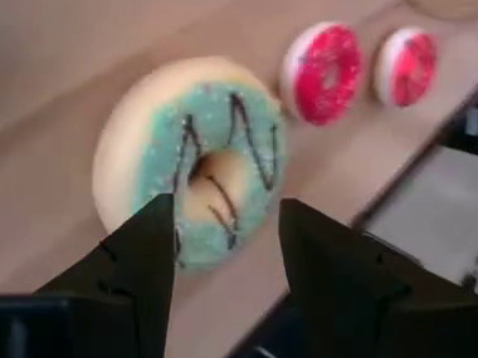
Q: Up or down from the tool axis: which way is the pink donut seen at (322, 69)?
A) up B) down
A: A
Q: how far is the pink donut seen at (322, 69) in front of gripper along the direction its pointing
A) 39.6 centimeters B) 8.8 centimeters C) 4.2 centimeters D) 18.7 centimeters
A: B
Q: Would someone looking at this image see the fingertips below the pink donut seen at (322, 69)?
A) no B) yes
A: B
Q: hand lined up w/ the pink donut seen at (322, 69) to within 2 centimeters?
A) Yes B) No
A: B
